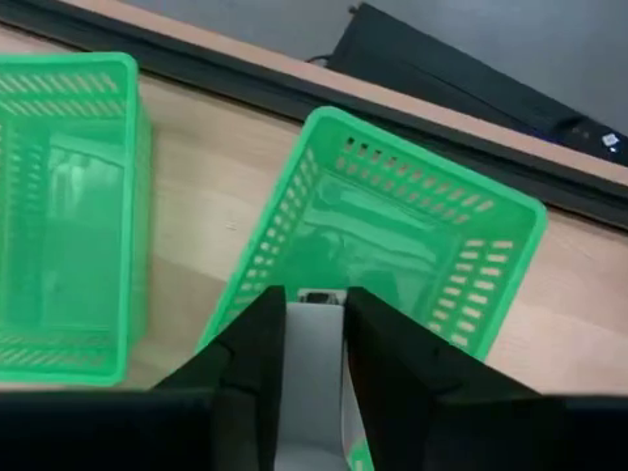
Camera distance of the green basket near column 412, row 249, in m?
0.246 m
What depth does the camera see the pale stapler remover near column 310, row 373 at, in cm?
9.1 cm
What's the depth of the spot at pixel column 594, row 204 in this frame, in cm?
23.5 cm
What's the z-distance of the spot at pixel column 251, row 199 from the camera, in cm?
24.4 cm
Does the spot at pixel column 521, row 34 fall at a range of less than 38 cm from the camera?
no
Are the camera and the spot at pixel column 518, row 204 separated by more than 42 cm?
no
